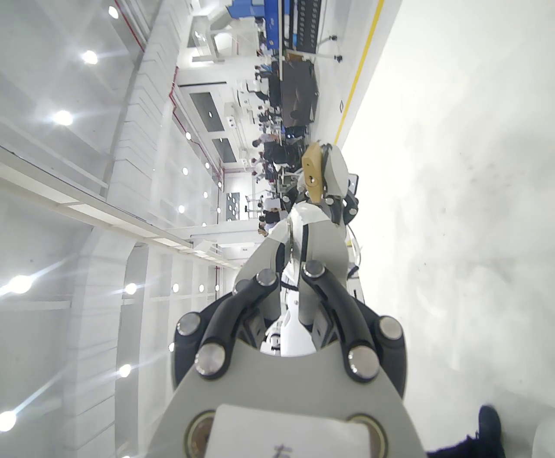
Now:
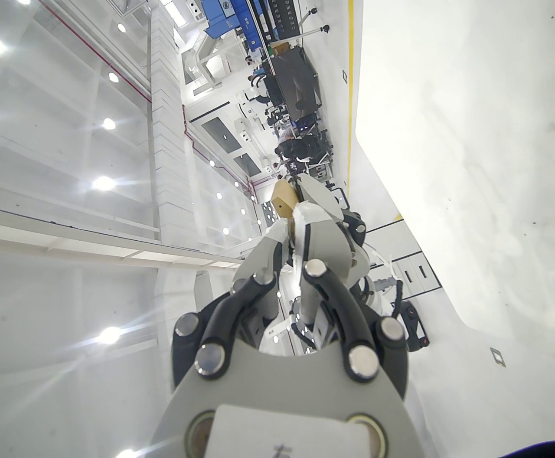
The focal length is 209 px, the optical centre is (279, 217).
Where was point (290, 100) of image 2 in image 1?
[287, 106]
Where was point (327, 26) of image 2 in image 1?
[340, 56]
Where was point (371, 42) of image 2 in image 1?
[366, 110]
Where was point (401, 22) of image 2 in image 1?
[389, 111]
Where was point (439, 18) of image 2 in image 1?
[412, 125]
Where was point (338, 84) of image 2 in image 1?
[334, 111]
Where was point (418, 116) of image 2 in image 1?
[378, 178]
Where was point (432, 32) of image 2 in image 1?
[404, 130]
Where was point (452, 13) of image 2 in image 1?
[420, 126]
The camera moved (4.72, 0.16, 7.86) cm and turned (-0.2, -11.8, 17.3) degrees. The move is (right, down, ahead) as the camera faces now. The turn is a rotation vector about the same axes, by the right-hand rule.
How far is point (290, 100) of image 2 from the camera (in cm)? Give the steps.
Match in image 1: (287, 106)
Lens distortion: small
With the camera's turn undone = (287, 106) rotated by (0.2, 11.8, -17.3) degrees = (296, 100)
Disparity in x = 296 − 290 = 6 px, too small to triangulate
Estimated depth ≈ 370.6 cm
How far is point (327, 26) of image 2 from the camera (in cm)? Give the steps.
Match in image 1: (340, 56)
Lens distortion: too large to triangulate
Estimated depth ≈ 217.0 cm
